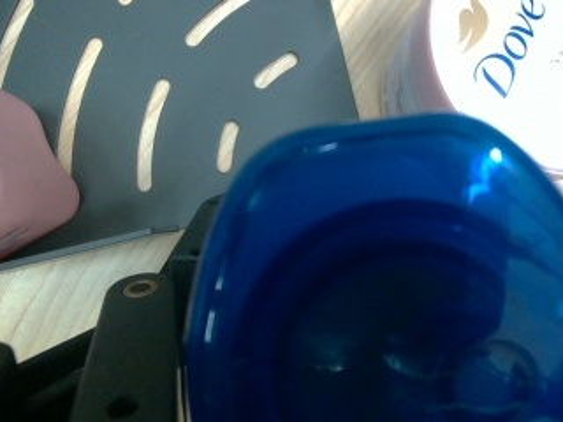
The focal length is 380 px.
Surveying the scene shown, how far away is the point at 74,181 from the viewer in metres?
0.190

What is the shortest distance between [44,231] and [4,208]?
4.1cm

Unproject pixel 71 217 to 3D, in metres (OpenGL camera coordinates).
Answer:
(-0.099, -0.003, -0.180)

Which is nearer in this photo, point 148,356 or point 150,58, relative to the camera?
point 148,356

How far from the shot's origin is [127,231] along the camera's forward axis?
0.619 ft

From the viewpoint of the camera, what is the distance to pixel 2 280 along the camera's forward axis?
19.1 centimetres

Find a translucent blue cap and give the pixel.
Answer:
(409,282)

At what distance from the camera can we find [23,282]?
7.52 inches

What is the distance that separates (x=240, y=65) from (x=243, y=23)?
0.022m

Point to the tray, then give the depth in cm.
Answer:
(178, 88), 19.1 cm

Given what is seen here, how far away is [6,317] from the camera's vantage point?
0.191 m

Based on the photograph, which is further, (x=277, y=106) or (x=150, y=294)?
(x=277, y=106)

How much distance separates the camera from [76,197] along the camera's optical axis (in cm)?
17.9

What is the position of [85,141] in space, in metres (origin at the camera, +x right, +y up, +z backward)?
(-0.098, 0.035, -0.190)

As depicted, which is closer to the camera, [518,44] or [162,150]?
[518,44]

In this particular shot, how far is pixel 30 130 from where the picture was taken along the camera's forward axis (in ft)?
0.551

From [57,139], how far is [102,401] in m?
0.178

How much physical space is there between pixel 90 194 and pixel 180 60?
0.080 m

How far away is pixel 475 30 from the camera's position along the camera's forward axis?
0.123 meters
